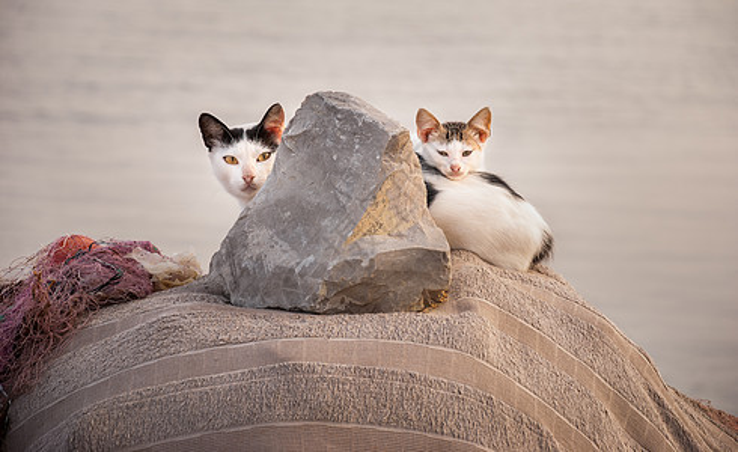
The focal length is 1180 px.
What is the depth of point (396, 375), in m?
1.405
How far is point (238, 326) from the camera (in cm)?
145.3
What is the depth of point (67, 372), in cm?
147.5
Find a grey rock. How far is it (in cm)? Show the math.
Location: (338, 219)
Edges: (274, 306), (401, 128)
Size in the image = √((401 − 274)² + (306 − 128)²) = 219 px
True size ≈ 28.0 cm
Depth = focal length × true size ÷ size in the image = 1180 × 28.0 ÷ 219 = 150.9 cm
